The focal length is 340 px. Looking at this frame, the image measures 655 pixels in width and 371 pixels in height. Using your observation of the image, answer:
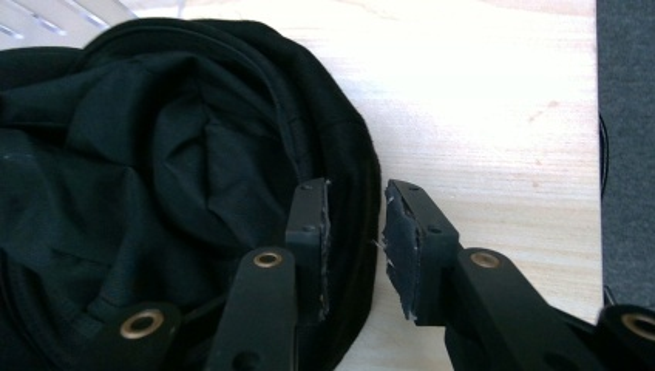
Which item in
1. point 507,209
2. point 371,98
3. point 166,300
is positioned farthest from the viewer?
point 371,98

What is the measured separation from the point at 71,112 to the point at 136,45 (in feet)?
0.18

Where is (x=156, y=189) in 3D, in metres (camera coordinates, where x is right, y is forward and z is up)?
(-0.086, 0.169, -0.002)

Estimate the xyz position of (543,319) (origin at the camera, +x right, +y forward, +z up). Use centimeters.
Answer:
(3.5, 5.4, -2.2)

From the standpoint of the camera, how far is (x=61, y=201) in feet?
0.53

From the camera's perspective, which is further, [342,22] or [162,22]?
[342,22]

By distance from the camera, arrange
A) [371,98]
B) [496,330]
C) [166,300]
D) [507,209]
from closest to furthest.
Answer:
[496,330] < [166,300] < [507,209] < [371,98]

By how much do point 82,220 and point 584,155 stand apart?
0.830 feet

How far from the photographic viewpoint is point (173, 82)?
0.17m

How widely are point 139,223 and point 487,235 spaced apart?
170 mm

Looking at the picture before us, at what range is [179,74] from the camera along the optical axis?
16.8 cm

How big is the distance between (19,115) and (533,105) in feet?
0.92

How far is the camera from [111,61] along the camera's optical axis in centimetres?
18.3

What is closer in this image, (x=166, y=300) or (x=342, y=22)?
(x=166, y=300)

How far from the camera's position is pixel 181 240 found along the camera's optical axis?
16.2 cm

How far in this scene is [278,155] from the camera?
0.17 m

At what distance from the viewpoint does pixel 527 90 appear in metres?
0.18

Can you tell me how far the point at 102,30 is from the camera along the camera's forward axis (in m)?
0.22

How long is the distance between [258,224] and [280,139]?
0.153ft

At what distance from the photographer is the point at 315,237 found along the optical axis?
75 mm

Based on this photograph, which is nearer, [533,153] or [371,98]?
[533,153]

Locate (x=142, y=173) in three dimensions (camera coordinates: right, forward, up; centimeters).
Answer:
(-9.9, 17.9, 0.6)

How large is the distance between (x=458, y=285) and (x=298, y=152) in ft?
0.28
